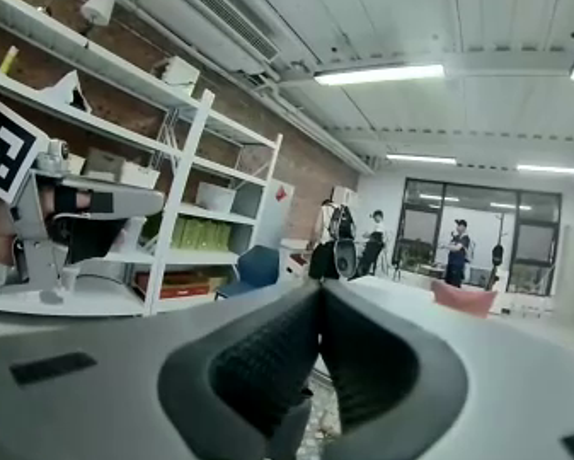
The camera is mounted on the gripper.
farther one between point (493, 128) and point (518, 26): Point (493, 128)
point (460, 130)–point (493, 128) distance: 1.5 ft
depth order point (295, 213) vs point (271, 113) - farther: Point (295, 213)
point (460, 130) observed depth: 9.7 ft
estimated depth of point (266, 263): 8.0 ft
